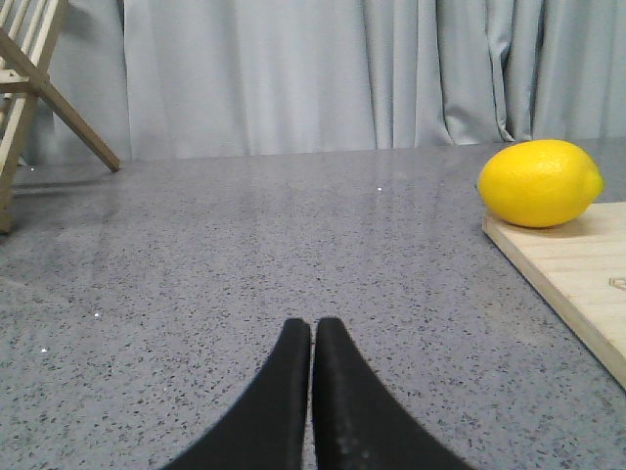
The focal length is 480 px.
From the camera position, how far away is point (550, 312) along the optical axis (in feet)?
0.987

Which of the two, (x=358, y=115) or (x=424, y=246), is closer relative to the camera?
(x=424, y=246)

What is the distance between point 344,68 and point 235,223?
0.344 metres

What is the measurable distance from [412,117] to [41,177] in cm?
53.8

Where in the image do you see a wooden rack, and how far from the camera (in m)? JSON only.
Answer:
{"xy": [29, 88], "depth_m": 0.506}

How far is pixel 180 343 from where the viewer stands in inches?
11.51

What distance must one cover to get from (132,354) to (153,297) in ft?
0.221

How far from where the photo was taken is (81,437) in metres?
0.226

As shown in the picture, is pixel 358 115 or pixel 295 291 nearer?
pixel 295 291

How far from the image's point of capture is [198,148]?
74.4 centimetres

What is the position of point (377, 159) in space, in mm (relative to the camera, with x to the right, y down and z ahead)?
(90, -80, 686)

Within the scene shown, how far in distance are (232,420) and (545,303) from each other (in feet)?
0.948

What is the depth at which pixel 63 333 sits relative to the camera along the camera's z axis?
0.310 metres

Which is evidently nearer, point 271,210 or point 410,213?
point 410,213

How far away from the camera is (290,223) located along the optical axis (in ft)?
1.538

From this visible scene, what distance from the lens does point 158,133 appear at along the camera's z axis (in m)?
0.733

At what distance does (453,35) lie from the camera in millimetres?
689

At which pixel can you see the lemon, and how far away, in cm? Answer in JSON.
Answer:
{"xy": [541, 184], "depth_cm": 34.2}

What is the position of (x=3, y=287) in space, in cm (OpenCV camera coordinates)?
(-23.8, 5.5, 37.4)
